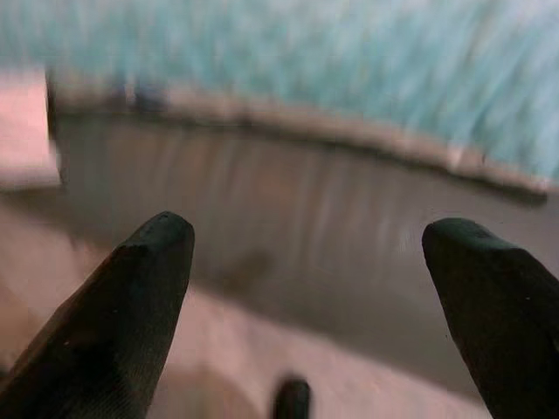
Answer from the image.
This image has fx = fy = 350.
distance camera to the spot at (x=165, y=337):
0.082 m.
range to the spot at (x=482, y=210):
0.234 m.
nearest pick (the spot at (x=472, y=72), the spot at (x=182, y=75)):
The spot at (x=472, y=72).
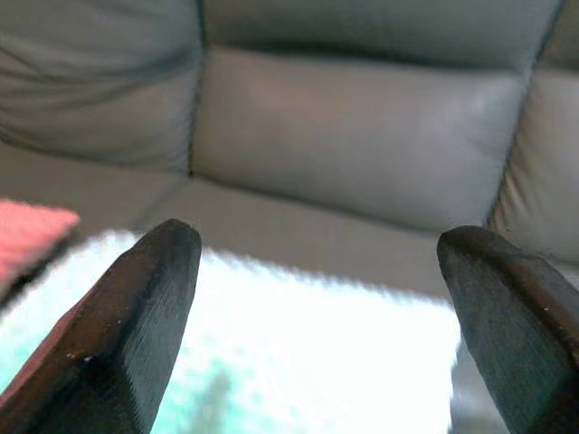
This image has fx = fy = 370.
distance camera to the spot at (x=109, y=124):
0.807 m.
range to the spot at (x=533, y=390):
0.066 m.
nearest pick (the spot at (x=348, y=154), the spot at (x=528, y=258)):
The spot at (x=528, y=258).
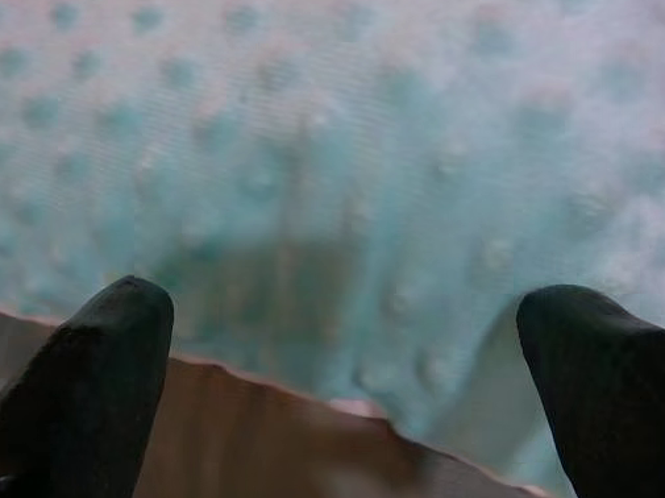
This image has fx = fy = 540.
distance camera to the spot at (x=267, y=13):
0.103 m.
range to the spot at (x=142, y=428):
0.083 m.
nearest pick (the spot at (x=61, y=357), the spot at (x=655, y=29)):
The spot at (x=61, y=357).
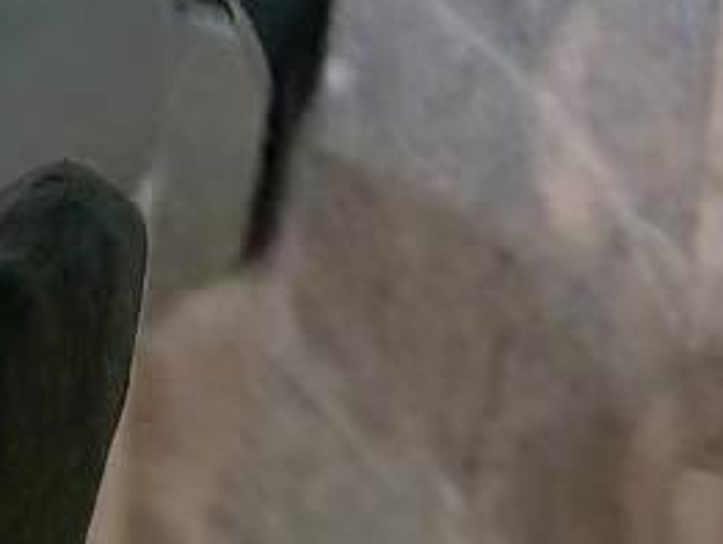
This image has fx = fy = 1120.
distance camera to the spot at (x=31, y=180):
0.100 m.
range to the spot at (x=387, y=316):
0.658 m.
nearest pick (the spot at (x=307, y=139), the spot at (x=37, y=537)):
The spot at (x=37, y=537).
